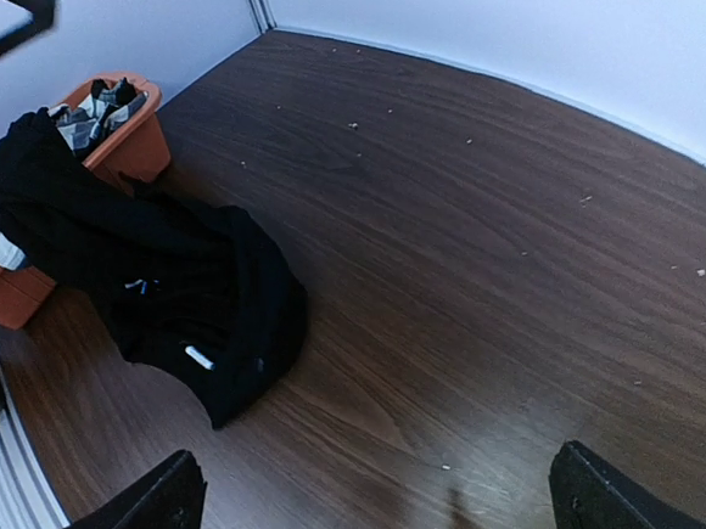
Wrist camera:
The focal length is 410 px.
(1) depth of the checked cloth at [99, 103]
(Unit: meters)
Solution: Roughly 0.449 m.
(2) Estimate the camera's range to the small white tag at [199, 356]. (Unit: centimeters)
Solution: Roughly 33.7 cm from the viewpoint.
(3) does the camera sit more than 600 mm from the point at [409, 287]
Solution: no
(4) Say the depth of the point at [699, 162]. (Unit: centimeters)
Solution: 35.4 cm, roughly.
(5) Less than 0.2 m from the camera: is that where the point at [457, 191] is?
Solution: no
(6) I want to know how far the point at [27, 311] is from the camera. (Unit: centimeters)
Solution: It's 40.6 cm away.
